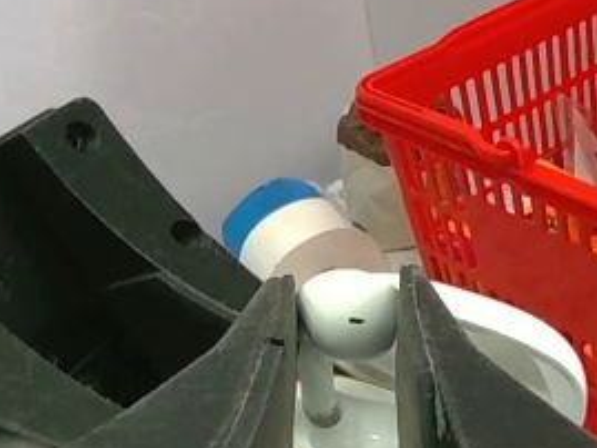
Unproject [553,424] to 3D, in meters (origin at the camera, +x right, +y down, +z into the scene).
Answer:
(0.025, 0.020, 0.085)

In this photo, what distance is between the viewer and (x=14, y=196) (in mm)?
195

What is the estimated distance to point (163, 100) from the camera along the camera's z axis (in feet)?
2.774

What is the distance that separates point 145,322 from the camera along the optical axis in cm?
19.3

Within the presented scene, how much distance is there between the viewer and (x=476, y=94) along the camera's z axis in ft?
2.096

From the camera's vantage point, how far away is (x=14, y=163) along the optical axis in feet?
0.633

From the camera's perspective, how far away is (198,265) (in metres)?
0.189

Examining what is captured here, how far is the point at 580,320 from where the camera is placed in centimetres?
51.5

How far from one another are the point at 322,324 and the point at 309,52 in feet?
2.719

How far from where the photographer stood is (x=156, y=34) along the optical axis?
818mm

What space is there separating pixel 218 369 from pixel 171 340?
90 mm

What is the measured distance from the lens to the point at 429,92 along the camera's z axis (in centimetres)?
60.7

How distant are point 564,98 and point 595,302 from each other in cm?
25.4

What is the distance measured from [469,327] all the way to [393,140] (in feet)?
1.434

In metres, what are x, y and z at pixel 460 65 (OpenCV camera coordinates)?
(0.117, -0.114, 0.617)

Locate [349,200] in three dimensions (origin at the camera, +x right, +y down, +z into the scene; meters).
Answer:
(0.050, -0.023, 0.837)
